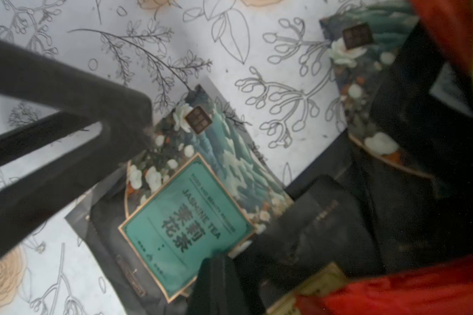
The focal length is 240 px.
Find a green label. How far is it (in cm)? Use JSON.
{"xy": [190, 224], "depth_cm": 10.3}
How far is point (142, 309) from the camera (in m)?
0.106
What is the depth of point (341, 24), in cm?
9.4
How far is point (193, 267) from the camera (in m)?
0.101
